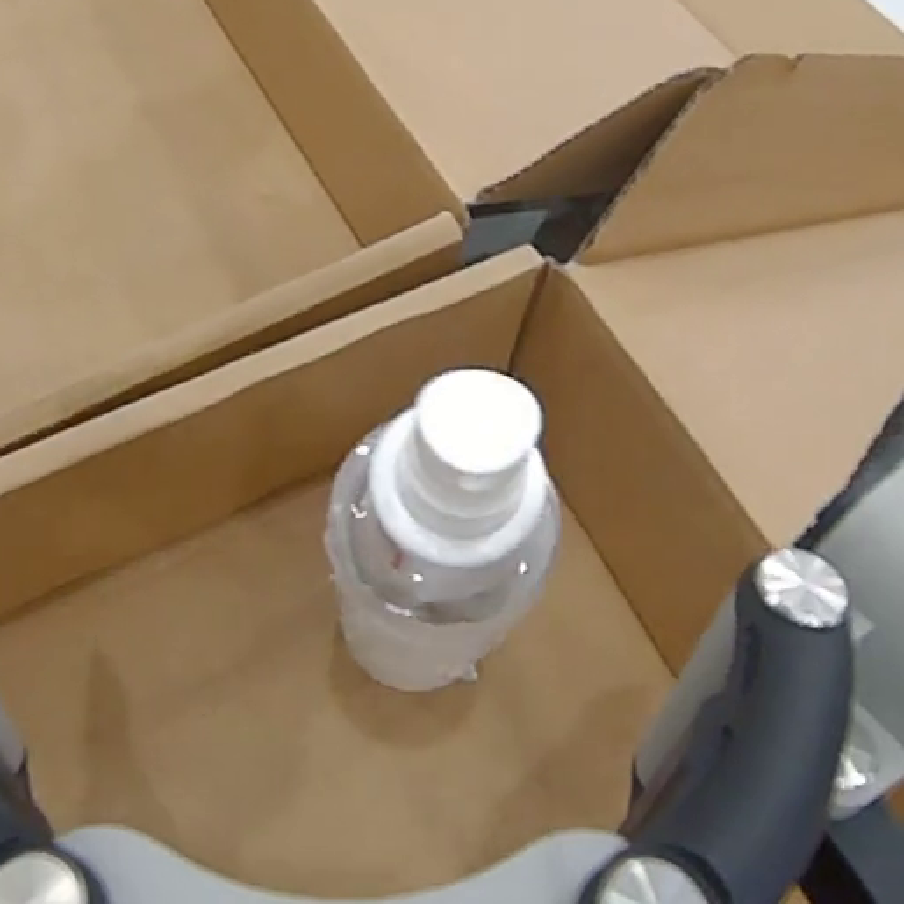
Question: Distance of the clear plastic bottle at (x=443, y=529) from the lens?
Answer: ~11.6cm

